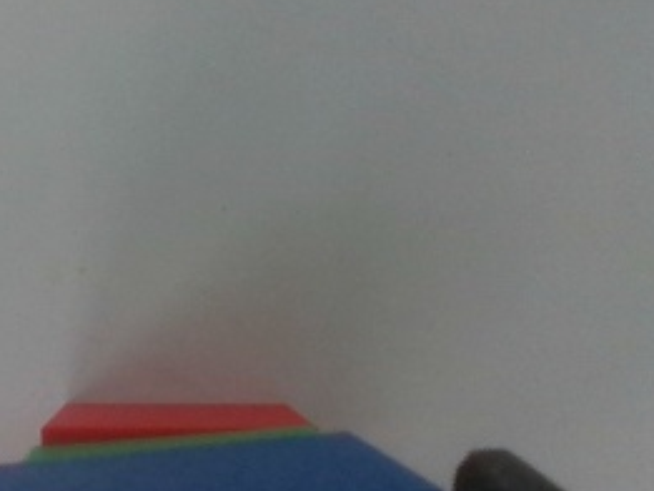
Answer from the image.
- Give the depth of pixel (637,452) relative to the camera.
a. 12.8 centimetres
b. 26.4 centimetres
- b.
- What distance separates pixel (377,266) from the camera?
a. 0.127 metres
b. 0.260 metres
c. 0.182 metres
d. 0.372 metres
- b.
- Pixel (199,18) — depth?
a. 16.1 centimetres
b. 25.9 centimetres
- b.
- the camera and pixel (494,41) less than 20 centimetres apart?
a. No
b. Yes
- a.
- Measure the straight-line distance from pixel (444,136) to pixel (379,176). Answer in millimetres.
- 17 millimetres
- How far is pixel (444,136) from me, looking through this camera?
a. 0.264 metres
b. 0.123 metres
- a.
